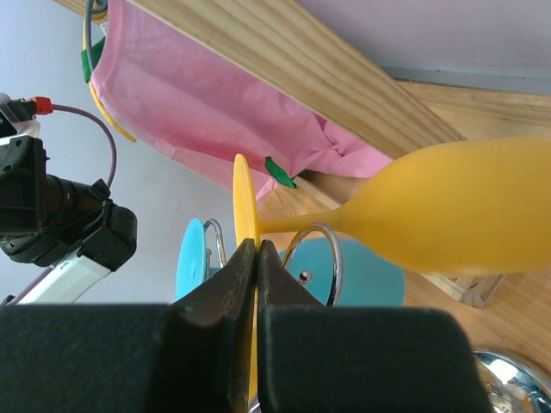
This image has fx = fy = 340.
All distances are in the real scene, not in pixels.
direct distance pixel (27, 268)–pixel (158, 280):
31.3 cm.
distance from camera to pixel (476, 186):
12.9 cm.
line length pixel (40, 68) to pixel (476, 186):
79.0 cm.
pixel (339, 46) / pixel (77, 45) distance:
65.7 cm.
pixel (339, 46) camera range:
21.1 cm.
